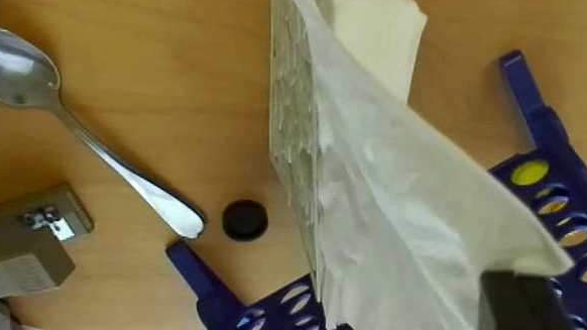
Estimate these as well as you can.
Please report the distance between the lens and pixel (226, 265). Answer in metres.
0.547
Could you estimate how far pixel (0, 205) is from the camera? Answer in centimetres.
49.3
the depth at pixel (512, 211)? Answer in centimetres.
16.7
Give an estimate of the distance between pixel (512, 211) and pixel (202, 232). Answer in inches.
15.0
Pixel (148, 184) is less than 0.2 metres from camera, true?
No.
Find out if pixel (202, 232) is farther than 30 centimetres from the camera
Yes.
